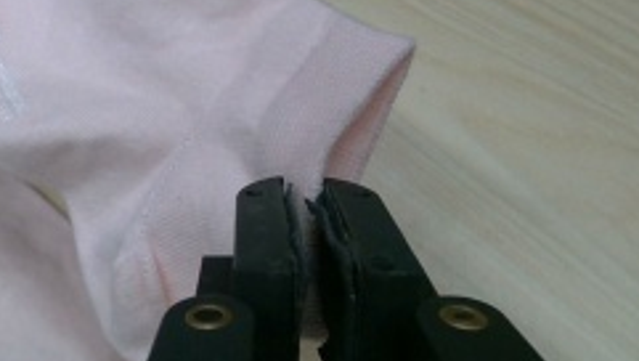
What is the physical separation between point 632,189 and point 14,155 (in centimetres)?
18.3

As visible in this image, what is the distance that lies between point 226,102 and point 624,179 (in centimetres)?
14.1

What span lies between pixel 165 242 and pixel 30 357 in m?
0.094

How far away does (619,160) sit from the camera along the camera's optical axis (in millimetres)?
200

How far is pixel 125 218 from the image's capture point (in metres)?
0.121

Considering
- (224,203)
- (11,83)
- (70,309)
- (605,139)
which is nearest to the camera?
(224,203)

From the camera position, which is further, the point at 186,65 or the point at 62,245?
the point at 62,245

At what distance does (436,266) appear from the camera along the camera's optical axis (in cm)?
18.5

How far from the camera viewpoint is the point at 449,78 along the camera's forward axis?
212 mm

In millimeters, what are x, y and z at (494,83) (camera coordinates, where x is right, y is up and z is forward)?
(61, 34, 211)

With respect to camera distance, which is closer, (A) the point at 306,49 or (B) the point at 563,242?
(A) the point at 306,49

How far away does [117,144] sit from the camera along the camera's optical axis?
0.122 meters

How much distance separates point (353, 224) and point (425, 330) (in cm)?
2.3

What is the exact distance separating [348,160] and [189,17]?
51mm

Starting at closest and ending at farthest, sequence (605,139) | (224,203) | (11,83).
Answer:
(224,203) → (11,83) → (605,139)

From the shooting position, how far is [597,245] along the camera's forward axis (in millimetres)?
188

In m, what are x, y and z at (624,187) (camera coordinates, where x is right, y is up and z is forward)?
(0.097, -0.002, 0.196)

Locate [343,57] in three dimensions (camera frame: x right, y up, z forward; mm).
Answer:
(4, 24, 114)

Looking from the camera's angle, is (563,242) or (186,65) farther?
(563,242)

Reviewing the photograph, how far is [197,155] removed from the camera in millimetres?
115

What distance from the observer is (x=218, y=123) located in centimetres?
11.8

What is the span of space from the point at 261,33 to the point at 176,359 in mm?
81

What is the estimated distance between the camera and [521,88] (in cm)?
21.1
